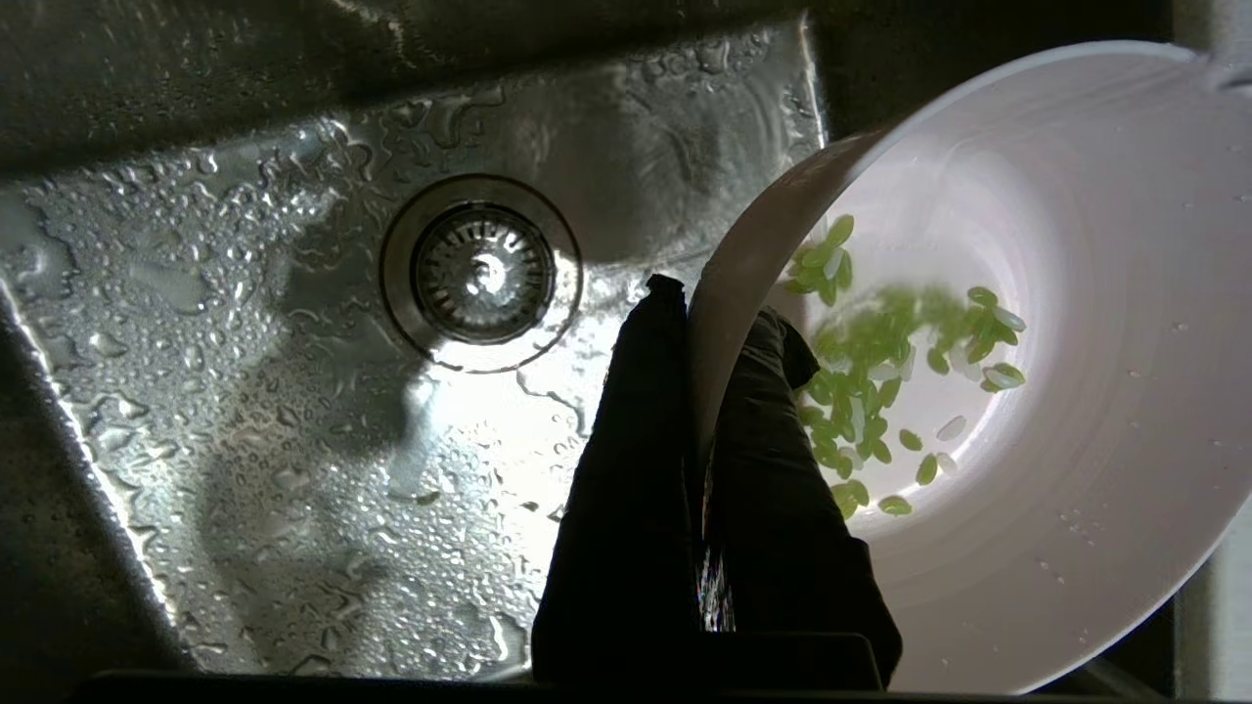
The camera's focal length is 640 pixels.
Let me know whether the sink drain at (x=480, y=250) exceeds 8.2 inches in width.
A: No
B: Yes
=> A
